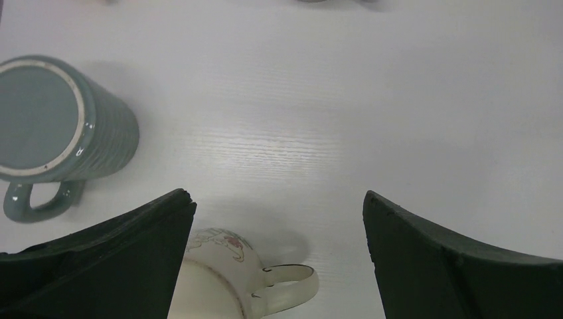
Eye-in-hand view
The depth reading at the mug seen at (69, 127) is 9 inches.
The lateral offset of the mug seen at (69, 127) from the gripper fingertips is 6 inches to the left.
